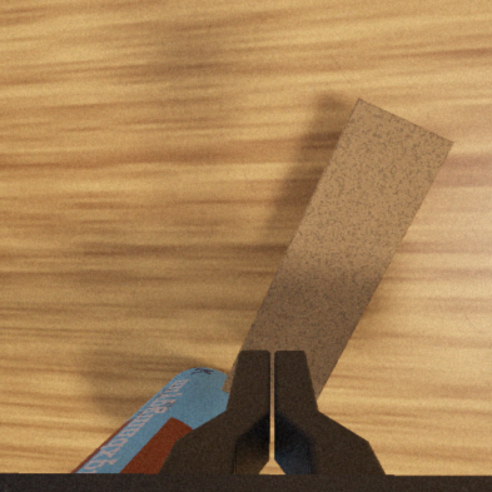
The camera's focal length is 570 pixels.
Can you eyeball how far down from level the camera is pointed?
73°
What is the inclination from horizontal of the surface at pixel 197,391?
90°
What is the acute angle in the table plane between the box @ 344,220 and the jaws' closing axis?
65°
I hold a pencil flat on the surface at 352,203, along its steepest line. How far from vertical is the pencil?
90°
